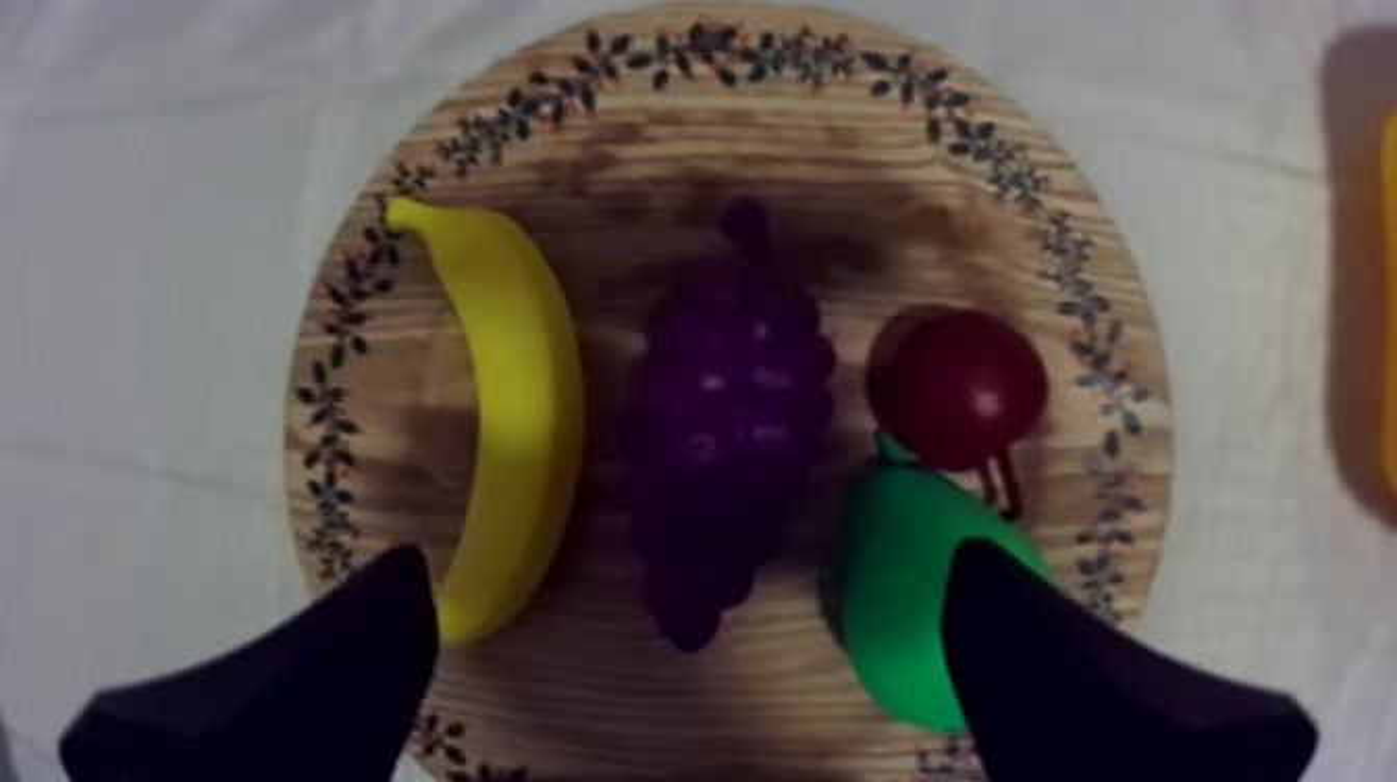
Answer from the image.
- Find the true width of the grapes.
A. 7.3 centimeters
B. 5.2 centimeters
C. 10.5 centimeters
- B
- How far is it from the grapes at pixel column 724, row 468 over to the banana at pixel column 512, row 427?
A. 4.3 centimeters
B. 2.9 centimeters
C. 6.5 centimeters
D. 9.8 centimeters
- C
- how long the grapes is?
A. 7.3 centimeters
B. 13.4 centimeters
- B
